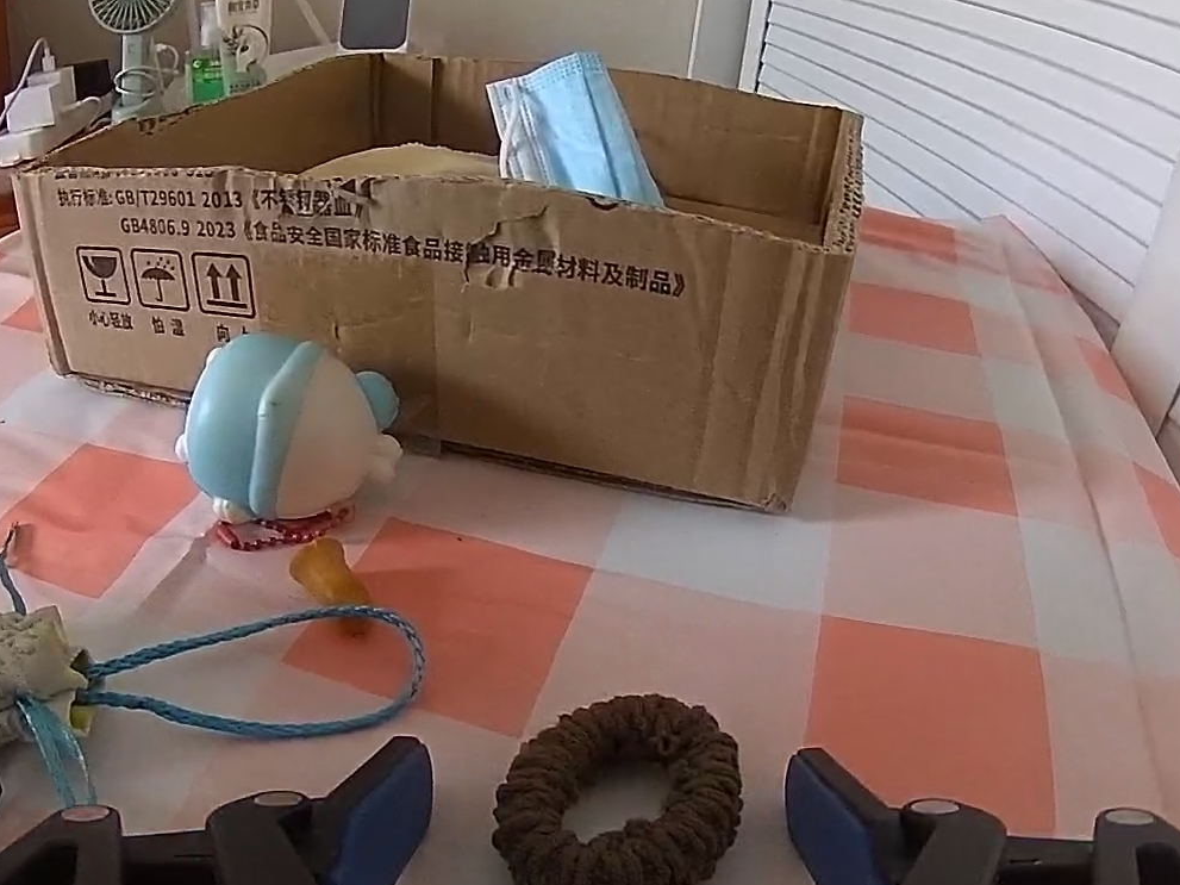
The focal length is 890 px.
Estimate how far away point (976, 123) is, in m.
0.529
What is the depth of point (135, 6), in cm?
64.5
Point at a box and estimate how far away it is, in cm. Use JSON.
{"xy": [537, 323], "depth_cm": 21.2}
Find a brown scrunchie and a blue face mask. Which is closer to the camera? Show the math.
Brown scrunchie: pixel (617, 877), depth ~ 13.6 cm
Blue face mask: pixel (564, 124), depth ~ 32.0 cm
Depths: 13.6 < 32.0
Closer to the camera: brown scrunchie
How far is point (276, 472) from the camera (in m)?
0.197
